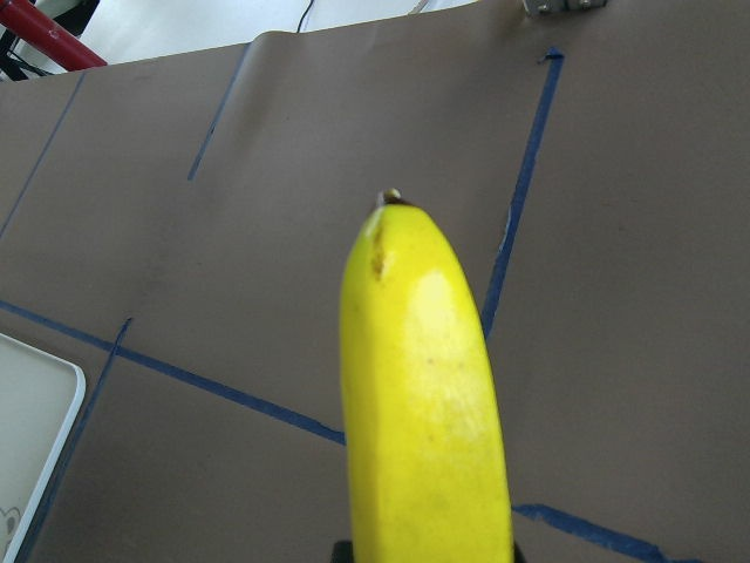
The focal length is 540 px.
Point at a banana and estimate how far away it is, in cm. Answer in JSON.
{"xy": [428, 483], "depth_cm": 10.4}
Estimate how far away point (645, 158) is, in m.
0.36
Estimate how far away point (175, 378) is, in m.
0.52
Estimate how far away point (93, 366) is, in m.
0.59
